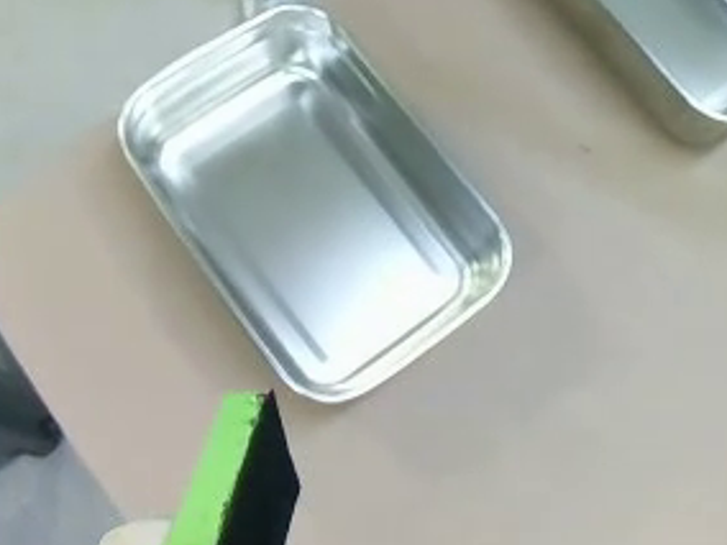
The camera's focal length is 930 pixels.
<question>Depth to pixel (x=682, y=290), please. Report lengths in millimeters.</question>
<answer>~498 mm</answer>
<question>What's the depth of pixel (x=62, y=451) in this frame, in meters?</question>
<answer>~1.302 m</answer>
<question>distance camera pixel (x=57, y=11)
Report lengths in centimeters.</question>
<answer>~151.4 cm</answer>
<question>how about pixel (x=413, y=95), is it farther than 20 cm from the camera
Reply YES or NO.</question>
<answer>YES</answer>
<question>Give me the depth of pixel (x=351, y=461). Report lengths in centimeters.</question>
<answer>~46.6 cm</answer>
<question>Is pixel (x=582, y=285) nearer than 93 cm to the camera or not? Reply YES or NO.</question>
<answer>YES</answer>
